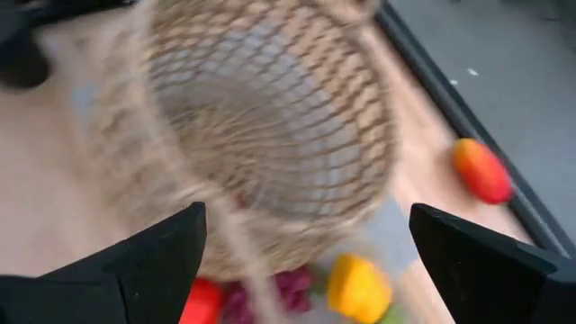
Checking: how far is the point at (347, 175) from my camera right now? Answer in millimetres. Answer: ~383 millimeters
Give me the range from the camera to the basket near (269, 126). Answer in millimetres. Answer: ~458 millimeters
How far off is the point at (283, 30) from the basket near (269, 126)? Answer in millimetres. Answer: ~142 millimeters
How far into the scene is the point at (283, 30), counting from the camera? Answer in millimetres. Answer: ~379 millimeters
What depth does the camera see the point at (337, 276) at? Answer in millimetres. Answer: ~374 millimeters
